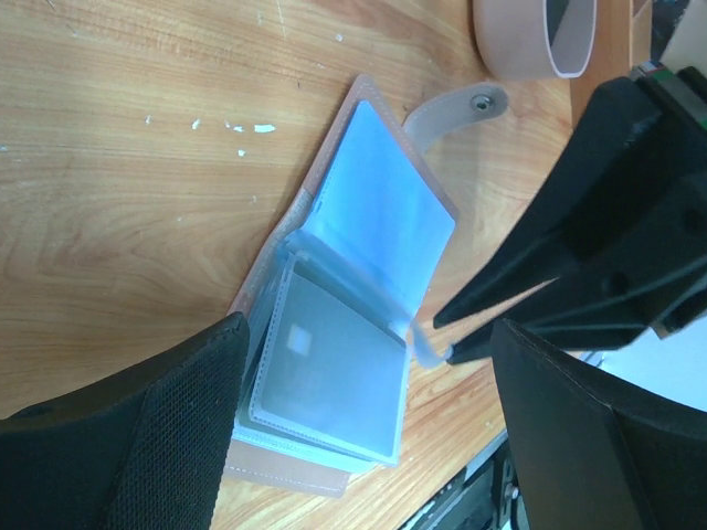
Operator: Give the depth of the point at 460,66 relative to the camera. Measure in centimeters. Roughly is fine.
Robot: 26 cm
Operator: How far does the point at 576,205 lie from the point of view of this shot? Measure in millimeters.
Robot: 167 mm
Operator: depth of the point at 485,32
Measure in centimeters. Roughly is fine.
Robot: 26 cm
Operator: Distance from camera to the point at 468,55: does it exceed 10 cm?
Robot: Yes
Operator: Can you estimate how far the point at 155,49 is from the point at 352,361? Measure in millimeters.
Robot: 127 mm
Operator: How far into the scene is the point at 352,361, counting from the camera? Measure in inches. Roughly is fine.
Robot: 8 in
